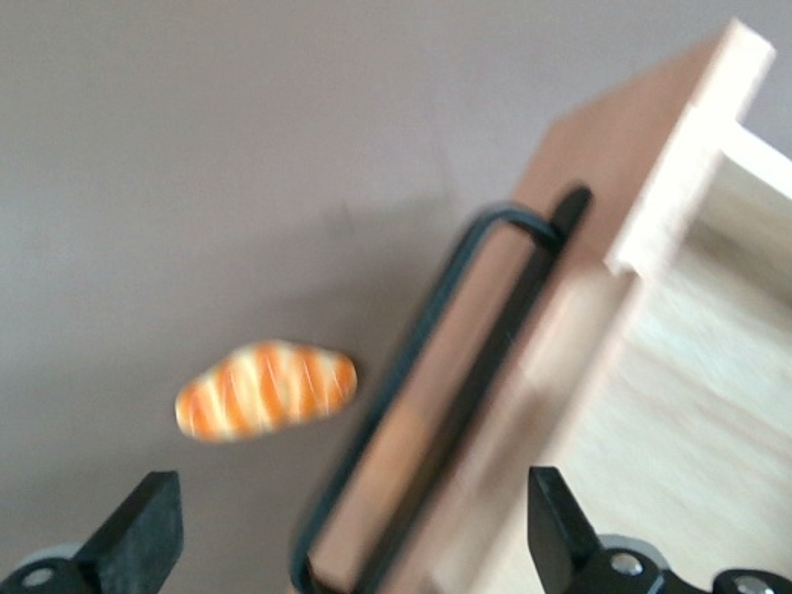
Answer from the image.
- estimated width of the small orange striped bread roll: 6.6 centimetres
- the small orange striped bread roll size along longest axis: 13.2 centimetres
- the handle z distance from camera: 21.2 centimetres
